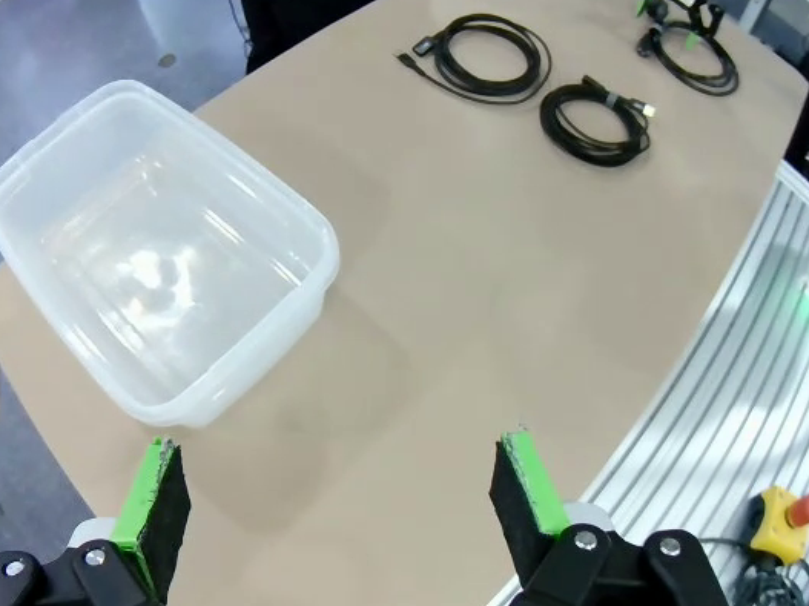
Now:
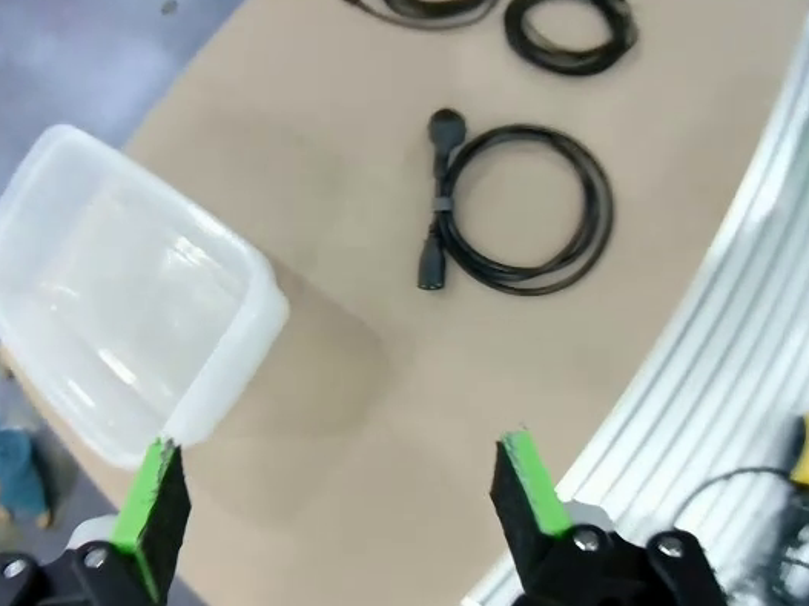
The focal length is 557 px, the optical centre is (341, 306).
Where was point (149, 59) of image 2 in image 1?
hidden
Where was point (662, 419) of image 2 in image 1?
[633, 486]
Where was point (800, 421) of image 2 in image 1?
[757, 498]
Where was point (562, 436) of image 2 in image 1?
[571, 465]
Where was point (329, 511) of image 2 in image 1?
[330, 520]
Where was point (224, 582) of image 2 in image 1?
[193, 590]
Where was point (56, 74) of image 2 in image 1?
[40, 94]
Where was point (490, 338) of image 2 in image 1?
[510, 367]
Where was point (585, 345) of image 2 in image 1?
[594, 385]
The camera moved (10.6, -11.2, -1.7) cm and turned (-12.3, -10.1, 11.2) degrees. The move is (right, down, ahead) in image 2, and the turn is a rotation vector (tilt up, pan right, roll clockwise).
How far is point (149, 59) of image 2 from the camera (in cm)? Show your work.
Same point in image 1: hidden, so can't triangulate
Estimated depth: about 186.7 cm
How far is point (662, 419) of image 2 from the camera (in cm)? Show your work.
Same point in image 1: (633, 486)
Lens distortion: too large to triangulate
Estimated depth: about 53.7 cm
